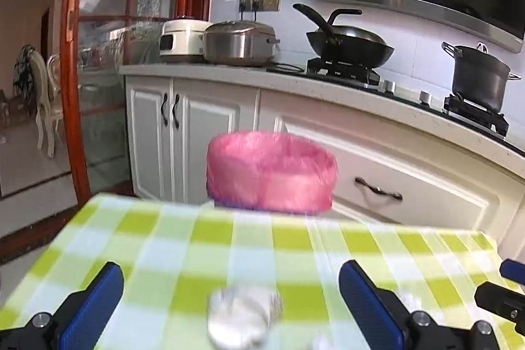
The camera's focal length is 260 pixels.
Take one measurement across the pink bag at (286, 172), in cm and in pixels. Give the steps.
Actual span ≈ 22.6 cm
Edges: (207, 165), (337, 178)
Span in the image = √((337 − 207)² + (178 − 165)²) = 131 px
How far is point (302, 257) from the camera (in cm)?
32.9
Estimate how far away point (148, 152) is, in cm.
114.6
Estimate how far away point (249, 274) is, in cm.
29.9
